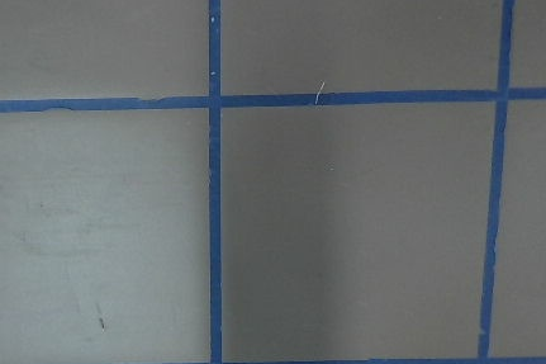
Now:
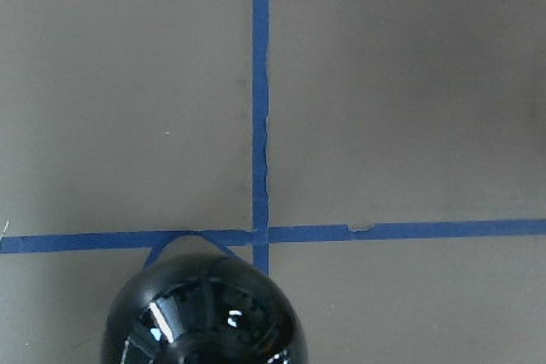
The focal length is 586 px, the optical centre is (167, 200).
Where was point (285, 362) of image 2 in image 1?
moved
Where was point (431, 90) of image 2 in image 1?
out of view
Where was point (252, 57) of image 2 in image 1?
out of view
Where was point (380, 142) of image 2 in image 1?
out of view
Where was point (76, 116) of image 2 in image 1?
[376, 5]
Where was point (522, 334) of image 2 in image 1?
out of view
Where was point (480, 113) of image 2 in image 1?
out of view
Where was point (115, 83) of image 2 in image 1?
out of view
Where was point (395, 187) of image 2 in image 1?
out of view
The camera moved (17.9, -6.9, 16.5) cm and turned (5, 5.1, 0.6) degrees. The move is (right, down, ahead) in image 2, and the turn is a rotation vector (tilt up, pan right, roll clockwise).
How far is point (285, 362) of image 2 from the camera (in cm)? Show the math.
In image 1: it moved, so can't triangulate
Depth ≈ 19.1 cm
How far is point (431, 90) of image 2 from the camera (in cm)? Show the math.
In image 1: out of view, so can't triangulate
Depth ≈ 35.5 cm
